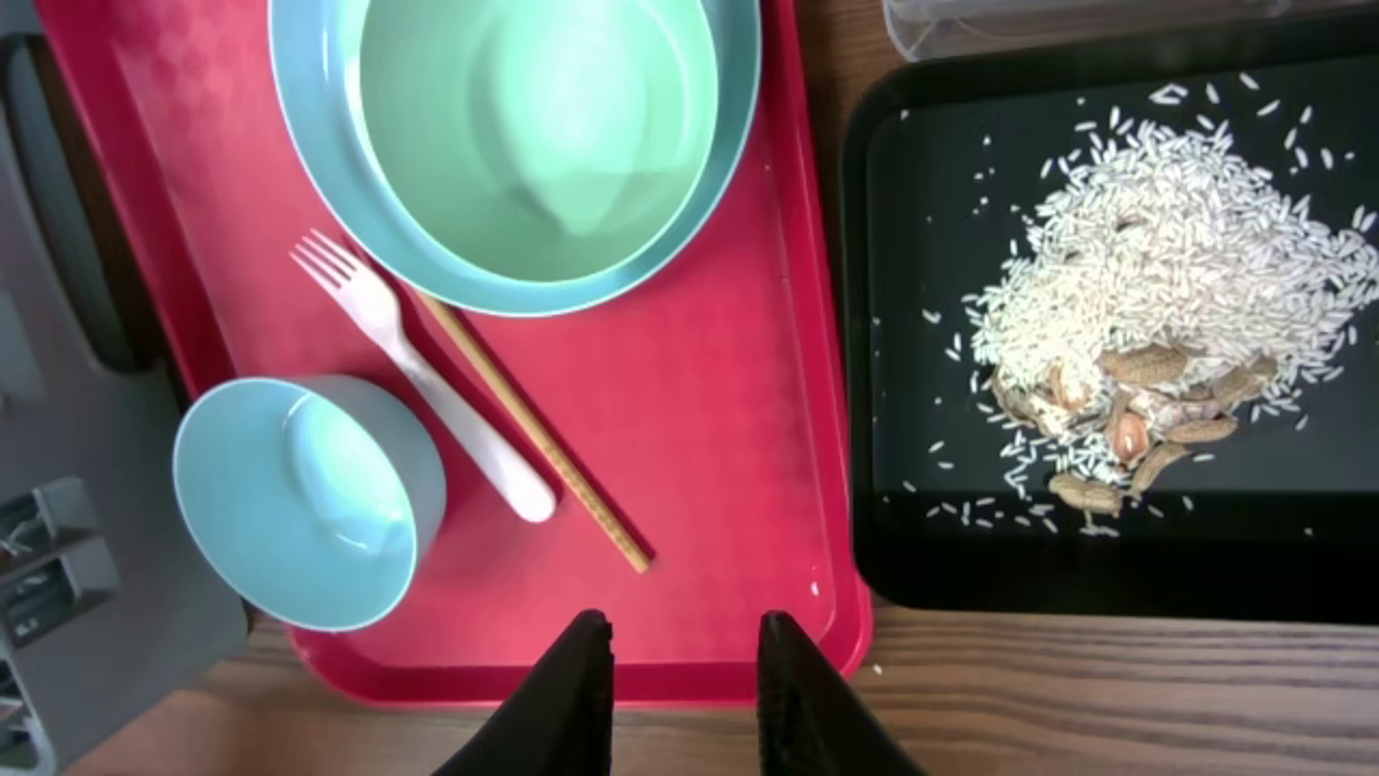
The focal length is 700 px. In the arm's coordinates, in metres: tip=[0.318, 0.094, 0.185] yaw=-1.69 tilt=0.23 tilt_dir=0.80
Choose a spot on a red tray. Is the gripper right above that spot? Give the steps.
Red tray: at (733, 389)
Where the gripper would land: (775, 336)
Error right in the image: about -0.015 m
Error up in the image: about -0.023 m
Image right, in the arm's axes = (cos(yaw), sin(yaw)) = (cos(-1.69), sin(-1.69)) = (-0.119, -0.993)
Image up, in the arm's axes = (-sin(yaw), cos(yaw)) = (0.993, -0.119)
Move = error right * image right + error up * image up = -0.015 * (-0.119, -0.993) + (-0.023) * (0.993, -0.119) = (-0.021, 0.018) m
Goal = tip + move = (0.318, 0.094) + (-0.021, 0.018) = (0.297, 0.112) m
Length of the move = sqrt((-0.021)^2 + 0.018^2) = 0.028 m
Lined up (within 0.02 m)? 0.028 >= 0.02, so no
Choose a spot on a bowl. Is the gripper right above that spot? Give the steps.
Bowl: at (302, 496)
Where the gripper would land: (775, 336)
Error right in the image: about -0.231 m
Error up in the image: about -0.094 m
Image right, in the arm's axes = (cos(yaw), sin(yaw)) = (cos(-1.69), sin(-1.69)) = (-0.119, -0.993)
Image up, in the arm's axes = (-sin(yaw), cos(yaw)) = (0.993, -0.119)
Move = error right * image right + error up * image up = -0.231 * (-0.119, -0.993) + (-0.094) * (0.993, -0.119) = (-0.066, 0.241) m
Goal = tip + move = (0.318, 0.094) + (-0.066, 0.241) = (0.252, 0.335) m
Length of the move = sqrt((-0.066)^2 + 0.241^2) = 0.250 m
Lined up (within 0.02 m)? 0.250 >= 0.02, so no
